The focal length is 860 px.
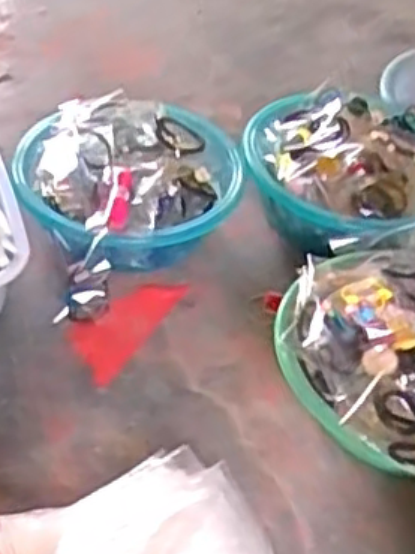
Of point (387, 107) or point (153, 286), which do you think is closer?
point (153, 286)

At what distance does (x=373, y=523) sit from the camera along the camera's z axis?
2.244 feet

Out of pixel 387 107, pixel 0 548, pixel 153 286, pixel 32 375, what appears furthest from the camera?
pixel 387 107

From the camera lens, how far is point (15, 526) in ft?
1.875

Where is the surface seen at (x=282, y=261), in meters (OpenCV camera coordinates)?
(0.073, -0.015, 0.866)

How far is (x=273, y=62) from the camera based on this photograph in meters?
1.127

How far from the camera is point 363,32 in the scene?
1.226 meters

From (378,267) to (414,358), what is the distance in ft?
0.403

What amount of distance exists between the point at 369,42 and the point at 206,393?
2.172 ft

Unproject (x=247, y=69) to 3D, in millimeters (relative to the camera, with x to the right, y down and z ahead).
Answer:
(50, -261, 1106)

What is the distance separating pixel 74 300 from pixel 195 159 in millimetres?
191

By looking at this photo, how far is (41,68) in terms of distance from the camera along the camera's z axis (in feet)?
3.682

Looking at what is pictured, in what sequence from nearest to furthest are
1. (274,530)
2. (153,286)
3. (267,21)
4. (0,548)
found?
(0,548) < (274,530) < (153,286) < (267,21)

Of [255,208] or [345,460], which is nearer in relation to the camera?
[345,460]

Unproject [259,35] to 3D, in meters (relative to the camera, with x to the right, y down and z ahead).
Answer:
(0.070, -0.329, 1.197)

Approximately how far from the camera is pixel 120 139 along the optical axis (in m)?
0.850

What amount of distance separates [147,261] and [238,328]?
0.368ft

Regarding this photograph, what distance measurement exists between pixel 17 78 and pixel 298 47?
1.191ft

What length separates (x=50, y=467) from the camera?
0.676 metres

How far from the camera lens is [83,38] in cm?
115.5

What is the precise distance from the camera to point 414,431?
0.637 m

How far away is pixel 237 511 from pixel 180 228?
0.877 ft

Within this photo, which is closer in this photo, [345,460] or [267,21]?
[345,460]
